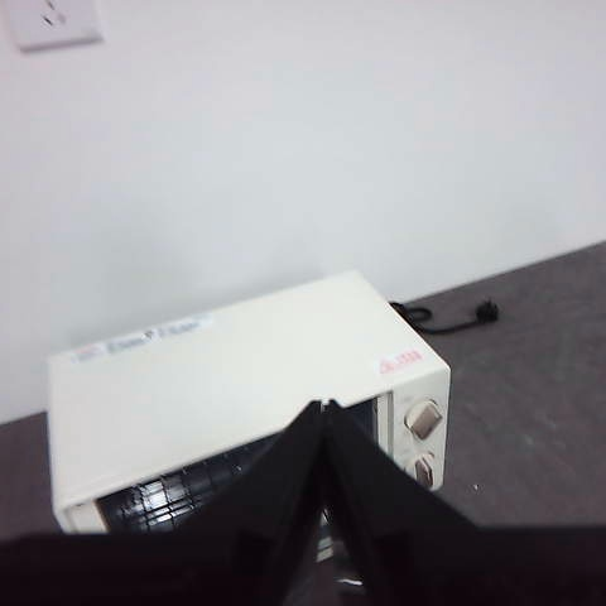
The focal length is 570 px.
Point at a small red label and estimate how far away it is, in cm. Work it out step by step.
Location: (398, 366)
Edges: (377, 369), (420, 354)
Size in the image = sqrt((420 - 377)^2 + (369 - 354)^2) = 46 px
Actual size ≈ 4.6 cm
Distance = focal length * actual size / size in the image = 570 * 4.6 / 46 = 57.0 cm
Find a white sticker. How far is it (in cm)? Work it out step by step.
Location: (143, 342)
Edges: (72, 358), (211, 318)
Size in the image = sqrt((211 - 72)^2 + (358 - 318)^2) = 145 px
Actual size ≈ 14.8 cm
Distance = focal length * actual size / size in the image = 570 * 14.8 / 145 = 58.2 cm
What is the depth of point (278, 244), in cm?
86.0
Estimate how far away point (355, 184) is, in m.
0.858
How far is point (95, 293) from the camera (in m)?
0.790
